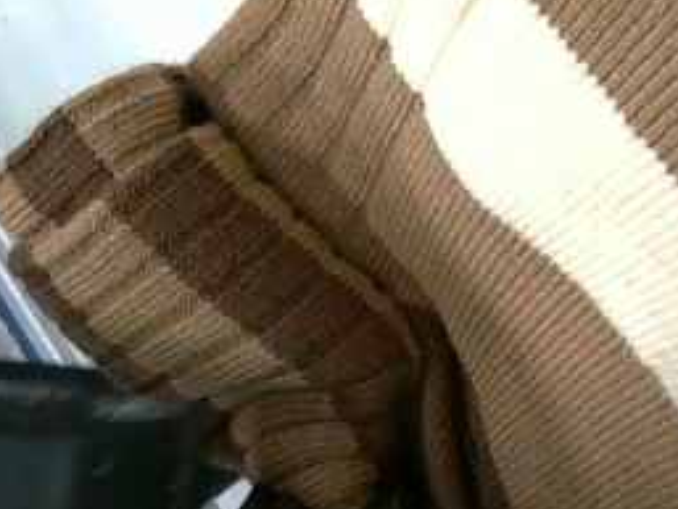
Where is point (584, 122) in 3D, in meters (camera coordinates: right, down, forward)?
(0.020, -0.011, 0.086)

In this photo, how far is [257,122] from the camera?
0.398 ft

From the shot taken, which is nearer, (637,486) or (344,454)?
(637,486)

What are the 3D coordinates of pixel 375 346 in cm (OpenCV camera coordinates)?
(0.4, 1.1, 11.9)

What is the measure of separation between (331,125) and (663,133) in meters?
0.044

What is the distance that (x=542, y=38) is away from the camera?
86mm

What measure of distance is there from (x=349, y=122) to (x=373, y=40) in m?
0.011

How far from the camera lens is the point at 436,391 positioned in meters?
0.120

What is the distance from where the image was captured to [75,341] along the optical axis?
0.128m

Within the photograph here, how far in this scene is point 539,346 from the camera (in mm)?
101

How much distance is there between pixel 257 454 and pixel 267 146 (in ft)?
0.118

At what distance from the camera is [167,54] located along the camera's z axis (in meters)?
0.159

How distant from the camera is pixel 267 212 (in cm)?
12.0

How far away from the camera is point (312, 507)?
117 mm

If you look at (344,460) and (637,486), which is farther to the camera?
(344,460)

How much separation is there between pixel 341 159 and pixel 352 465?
0.117 ft

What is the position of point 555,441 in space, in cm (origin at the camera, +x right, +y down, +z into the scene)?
(2.2, 1.9, 10.5)

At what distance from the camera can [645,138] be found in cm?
8.1

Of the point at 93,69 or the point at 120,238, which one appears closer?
the point at 120,238

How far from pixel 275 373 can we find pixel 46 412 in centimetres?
2.7

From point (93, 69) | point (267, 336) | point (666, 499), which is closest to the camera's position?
point (666, 499)

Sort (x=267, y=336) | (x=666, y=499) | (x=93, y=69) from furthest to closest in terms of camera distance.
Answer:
(x=93, y=69) > (x=267, y=336) > (x=666, y=499)

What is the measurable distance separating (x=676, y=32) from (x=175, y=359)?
7.1 cm
